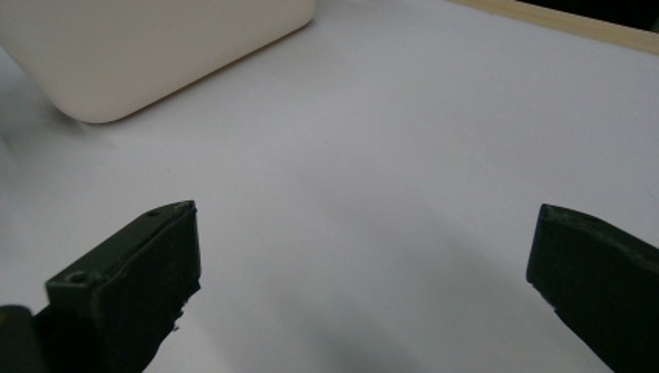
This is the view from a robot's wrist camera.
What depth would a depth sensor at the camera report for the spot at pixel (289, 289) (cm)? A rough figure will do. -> About 16 centimetres
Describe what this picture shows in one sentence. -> Two dark, worn gripper fingers reach in over a plain white surface, with part of a smooth cream-colored object with a rounded corner at the upper left and a light wooden edge at the upper right.
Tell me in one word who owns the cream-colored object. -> Unknown
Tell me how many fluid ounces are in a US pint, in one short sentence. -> A US pint contains 16 US fluid ounces.
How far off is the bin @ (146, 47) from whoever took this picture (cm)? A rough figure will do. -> About 23 centimetres
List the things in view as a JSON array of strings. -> ["white surface", "cream-colored object with a rounded corner", "two dark gripper fingers", "light wooden edge"]
